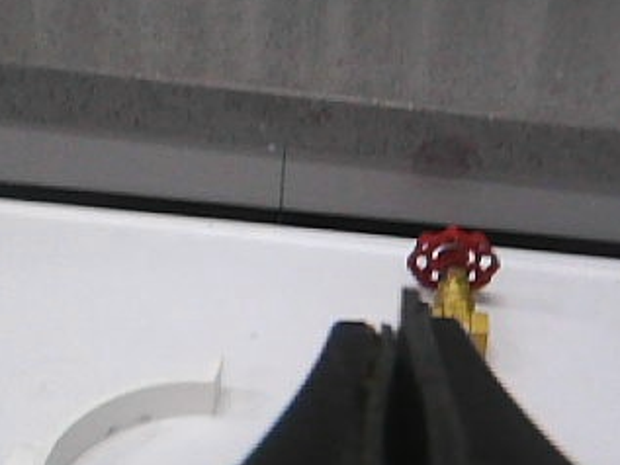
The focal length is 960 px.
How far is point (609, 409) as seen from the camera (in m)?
0.485

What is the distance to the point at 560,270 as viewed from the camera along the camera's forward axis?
0.593m

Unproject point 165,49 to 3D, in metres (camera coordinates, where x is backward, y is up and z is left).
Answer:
(-0.613, 0.116, 0.092)

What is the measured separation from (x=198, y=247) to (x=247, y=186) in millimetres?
52

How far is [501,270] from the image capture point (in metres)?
0.589

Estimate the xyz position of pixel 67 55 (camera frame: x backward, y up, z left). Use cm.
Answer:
(-59.2, 10.8, 14.6)

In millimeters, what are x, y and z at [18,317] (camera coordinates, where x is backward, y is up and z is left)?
(-525, -44, 152)

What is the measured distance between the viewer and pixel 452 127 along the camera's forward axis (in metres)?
0.571

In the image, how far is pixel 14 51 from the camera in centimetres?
59.2

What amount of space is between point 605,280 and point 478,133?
0.122 meters

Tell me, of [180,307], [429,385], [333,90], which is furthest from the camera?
[333,90]

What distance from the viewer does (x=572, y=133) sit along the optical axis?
563mm

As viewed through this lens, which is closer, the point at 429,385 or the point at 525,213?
the point at 429,385

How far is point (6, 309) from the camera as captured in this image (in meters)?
0.529

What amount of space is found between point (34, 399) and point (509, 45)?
0.397 meters

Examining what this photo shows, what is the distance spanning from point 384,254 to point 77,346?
192 mm

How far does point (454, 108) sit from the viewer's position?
566 millimetres

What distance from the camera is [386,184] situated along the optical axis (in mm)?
605

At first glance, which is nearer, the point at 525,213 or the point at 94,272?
the point at 94,272

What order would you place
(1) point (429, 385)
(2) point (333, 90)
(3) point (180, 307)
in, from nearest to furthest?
(1) point (429, 385)
(3) point (180, 307)
(2) point (333, 90)

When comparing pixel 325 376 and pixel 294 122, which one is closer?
pixel 325 376

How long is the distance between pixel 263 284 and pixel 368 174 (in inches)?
3.90

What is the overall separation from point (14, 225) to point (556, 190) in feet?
1.093
